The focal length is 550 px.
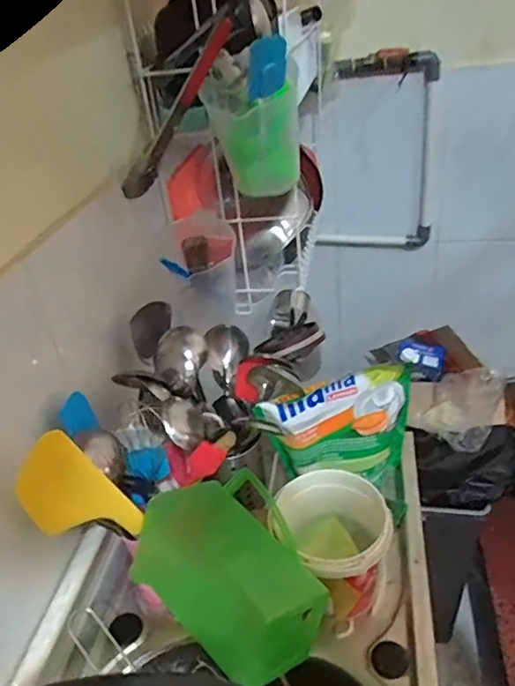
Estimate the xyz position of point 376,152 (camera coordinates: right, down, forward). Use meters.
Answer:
(0.261, -0.418, 1.204)

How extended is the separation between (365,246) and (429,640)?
0.921 m

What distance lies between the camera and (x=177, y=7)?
29.02 inches

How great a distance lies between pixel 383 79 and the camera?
1.113m

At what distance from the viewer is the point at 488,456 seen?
1.007 m

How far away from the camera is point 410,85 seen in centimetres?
110.2

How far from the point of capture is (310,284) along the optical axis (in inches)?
56.06

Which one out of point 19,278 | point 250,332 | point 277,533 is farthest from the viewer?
point 250,332

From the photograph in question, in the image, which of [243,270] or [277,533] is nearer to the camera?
[277,533]

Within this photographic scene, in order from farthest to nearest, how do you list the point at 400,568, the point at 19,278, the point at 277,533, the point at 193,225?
the point at 193,225 > the point at 400,568 > the point at 277,533 > the point at 19,278

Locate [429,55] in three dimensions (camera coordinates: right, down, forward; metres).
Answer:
(0.338, -0.564, 1.072)

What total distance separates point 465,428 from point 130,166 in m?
0.749

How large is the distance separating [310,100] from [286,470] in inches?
30.22

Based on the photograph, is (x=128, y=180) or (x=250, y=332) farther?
(x=250, y=332)

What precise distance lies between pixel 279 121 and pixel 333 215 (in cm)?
68.3

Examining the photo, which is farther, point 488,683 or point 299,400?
point 488,683

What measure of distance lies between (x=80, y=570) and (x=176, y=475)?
0.189 meters

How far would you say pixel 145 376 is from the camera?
634mm

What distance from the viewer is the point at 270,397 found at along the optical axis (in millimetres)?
686

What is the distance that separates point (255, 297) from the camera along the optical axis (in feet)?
3.117

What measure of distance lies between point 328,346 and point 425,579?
36.75 inches

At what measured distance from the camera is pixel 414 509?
69.5 cm

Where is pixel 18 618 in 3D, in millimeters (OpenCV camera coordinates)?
(-228, 263, 522)
